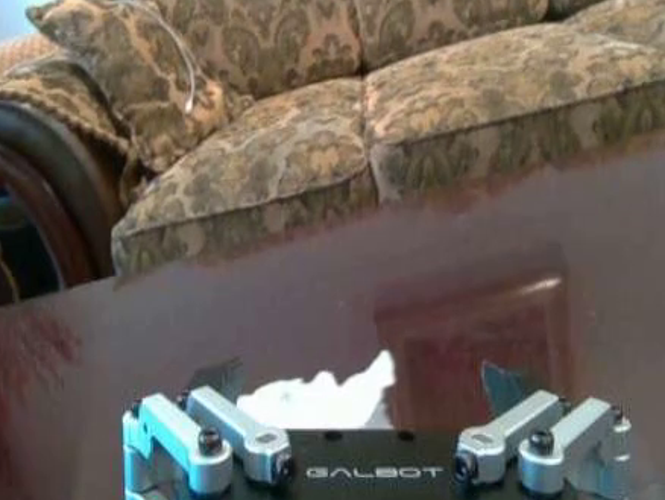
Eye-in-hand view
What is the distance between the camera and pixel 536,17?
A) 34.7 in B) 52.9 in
B) 52.9 in
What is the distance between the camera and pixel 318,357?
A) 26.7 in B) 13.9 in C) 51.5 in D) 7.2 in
B) 13.9 in
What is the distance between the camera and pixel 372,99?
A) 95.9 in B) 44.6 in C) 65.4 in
B) 44.6 in
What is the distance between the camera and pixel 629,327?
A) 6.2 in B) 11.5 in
B) 11.5 in
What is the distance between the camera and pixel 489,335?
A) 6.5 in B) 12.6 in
B) 12.6 in
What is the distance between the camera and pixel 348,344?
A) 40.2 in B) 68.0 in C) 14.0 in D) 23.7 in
C) 14.0 in
